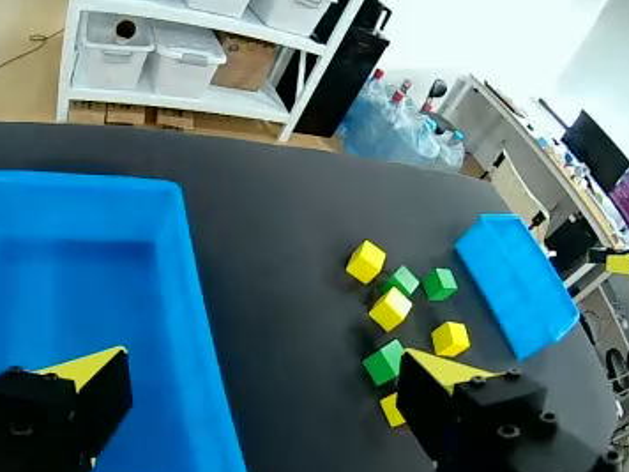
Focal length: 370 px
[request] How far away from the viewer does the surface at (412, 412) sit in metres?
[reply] about 0.1 m
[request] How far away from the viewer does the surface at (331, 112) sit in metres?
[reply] about 2.0 m
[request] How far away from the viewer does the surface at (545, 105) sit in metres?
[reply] about 3.0 m
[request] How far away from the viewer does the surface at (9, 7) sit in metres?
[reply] about 1.5 m
